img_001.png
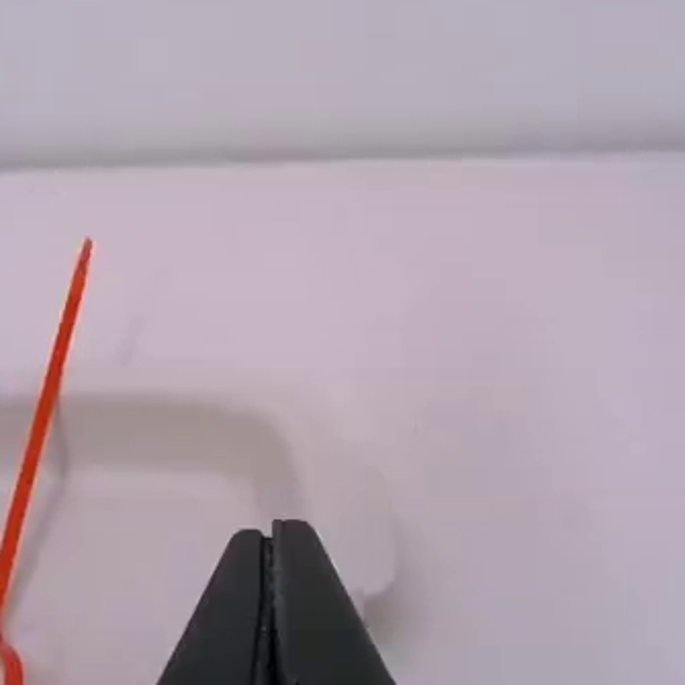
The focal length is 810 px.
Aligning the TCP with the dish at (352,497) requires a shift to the right.
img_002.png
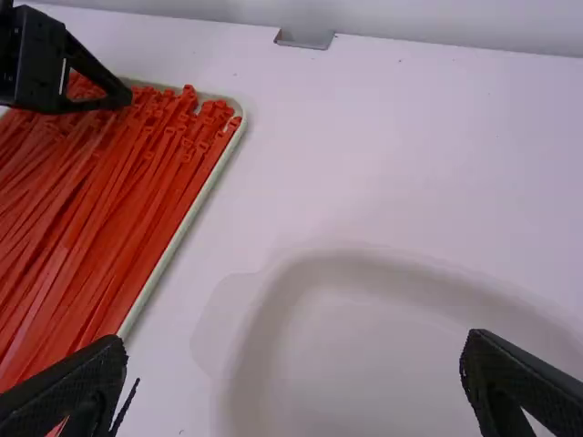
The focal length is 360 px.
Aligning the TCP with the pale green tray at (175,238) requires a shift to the left.
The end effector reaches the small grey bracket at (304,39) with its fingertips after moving 0.011 m right, 0.084 m up and 0.383 m forward.
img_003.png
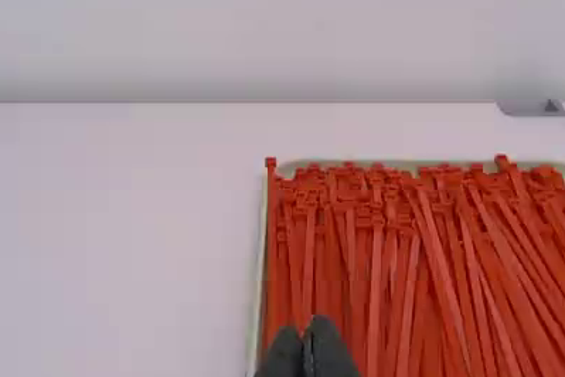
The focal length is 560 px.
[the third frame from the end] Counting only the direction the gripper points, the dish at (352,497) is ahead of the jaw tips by 0.150 m.
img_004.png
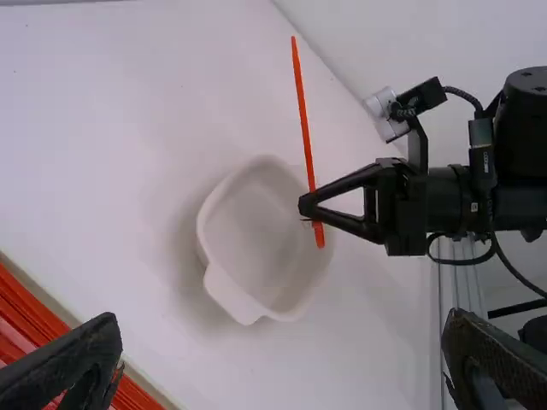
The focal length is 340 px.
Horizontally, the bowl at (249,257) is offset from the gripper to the left.
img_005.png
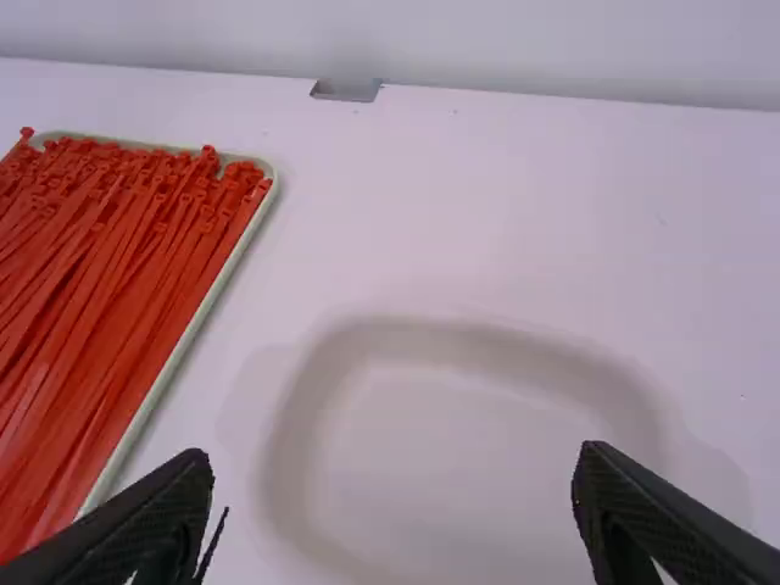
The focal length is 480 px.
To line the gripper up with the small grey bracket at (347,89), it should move 0.045 m left and 0.053 m up.
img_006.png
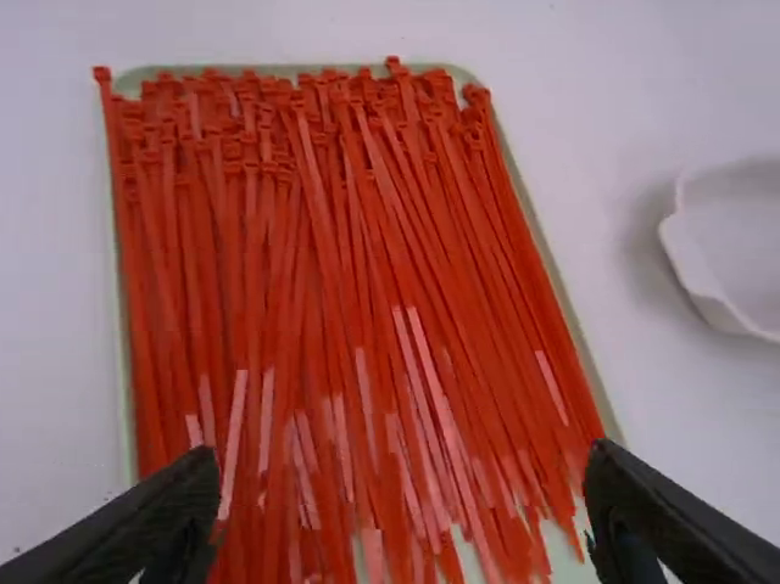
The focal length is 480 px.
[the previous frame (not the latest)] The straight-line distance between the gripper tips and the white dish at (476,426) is 0.174 m.
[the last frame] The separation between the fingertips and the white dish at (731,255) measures 0.384 m.
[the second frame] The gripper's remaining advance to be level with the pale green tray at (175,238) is 0.170 m.
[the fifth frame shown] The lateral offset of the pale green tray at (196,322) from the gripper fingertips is 0.126 m left.
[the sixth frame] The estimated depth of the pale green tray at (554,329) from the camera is 0.300 m.
